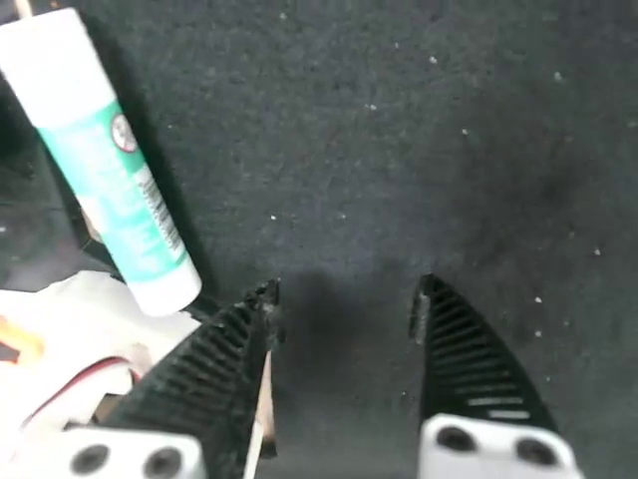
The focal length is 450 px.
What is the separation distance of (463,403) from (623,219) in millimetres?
74

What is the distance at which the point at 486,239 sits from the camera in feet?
0.420

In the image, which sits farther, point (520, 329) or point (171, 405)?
point (520, 329)

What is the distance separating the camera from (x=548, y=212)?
4.78 inches

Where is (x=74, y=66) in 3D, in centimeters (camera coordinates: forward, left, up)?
(10.3, 5.4, 3.8)

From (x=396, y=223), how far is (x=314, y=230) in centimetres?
2.4

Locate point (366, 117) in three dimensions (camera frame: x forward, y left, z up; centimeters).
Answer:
(11.3, -1.3, 2.9)

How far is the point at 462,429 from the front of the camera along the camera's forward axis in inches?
3.04

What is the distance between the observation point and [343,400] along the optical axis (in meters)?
0.171

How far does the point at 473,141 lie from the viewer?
0.114 m

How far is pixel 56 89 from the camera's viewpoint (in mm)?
102

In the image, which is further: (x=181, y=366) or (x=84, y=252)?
(x=84, y=252)

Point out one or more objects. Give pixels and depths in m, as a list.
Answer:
- glue stick (109,171): 0.113 m

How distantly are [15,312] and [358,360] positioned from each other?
4.61 inches

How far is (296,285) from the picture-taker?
0.145 meters

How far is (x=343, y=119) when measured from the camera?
0.375 feet

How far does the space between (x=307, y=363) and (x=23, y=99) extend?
11.7cm
